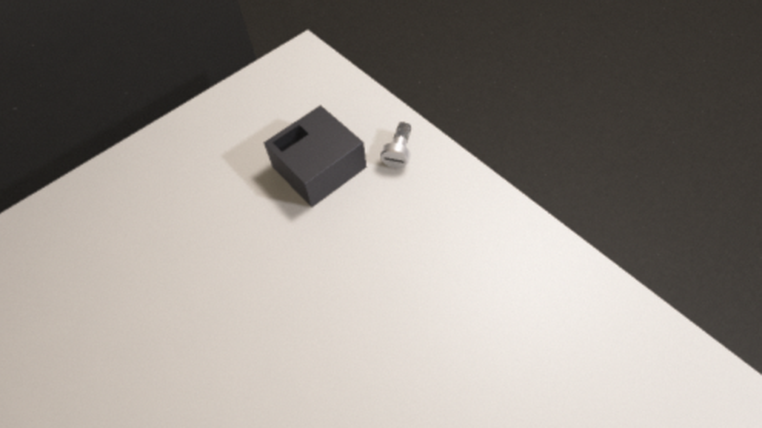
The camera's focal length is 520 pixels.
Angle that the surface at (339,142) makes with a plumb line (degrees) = 90
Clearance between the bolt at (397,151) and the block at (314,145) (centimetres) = 1.9
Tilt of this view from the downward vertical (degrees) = 31
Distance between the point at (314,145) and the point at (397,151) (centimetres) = 10.3
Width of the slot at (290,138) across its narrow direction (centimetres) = 2.2
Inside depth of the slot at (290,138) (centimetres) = 2.7
